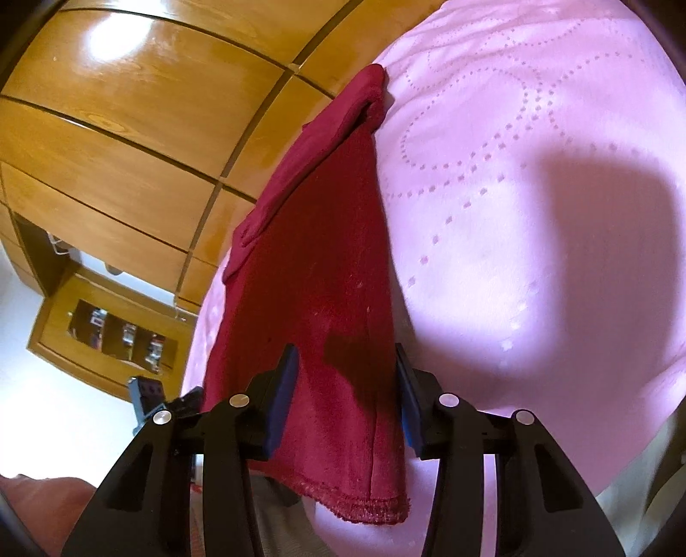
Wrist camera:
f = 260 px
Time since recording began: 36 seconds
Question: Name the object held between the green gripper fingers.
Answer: The fingers are black; they hold a red cloth.

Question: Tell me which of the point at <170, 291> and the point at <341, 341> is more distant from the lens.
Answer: point at <170, 291>

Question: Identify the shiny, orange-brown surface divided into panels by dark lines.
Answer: Wooden paneling

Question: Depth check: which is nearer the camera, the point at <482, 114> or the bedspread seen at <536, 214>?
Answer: bedspread seen at <536, 214>

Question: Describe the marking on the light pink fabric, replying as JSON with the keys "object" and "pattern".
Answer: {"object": "light pink fabric", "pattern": "curving lines of small dots"}

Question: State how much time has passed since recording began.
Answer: 36 seconds have passed since recording began.

